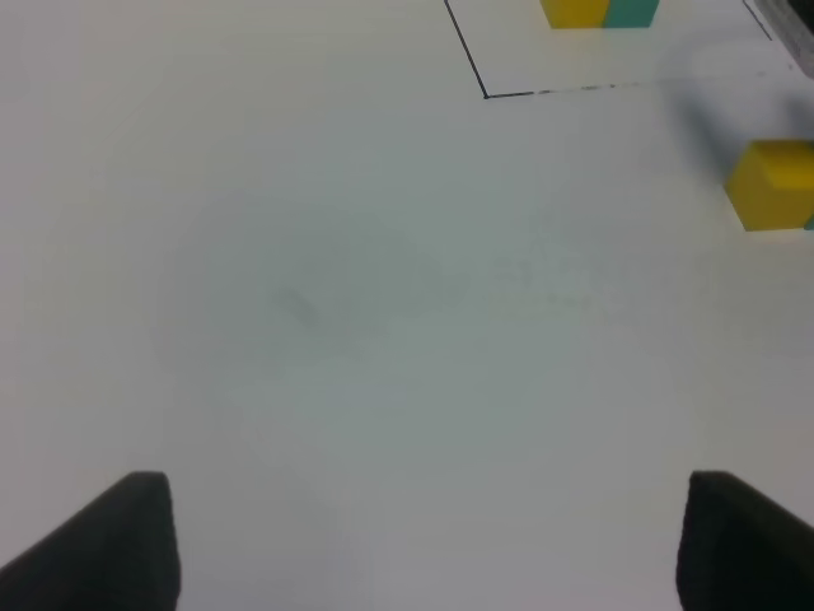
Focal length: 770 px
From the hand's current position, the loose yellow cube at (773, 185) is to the right.
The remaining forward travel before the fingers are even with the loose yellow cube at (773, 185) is 0.326 m.
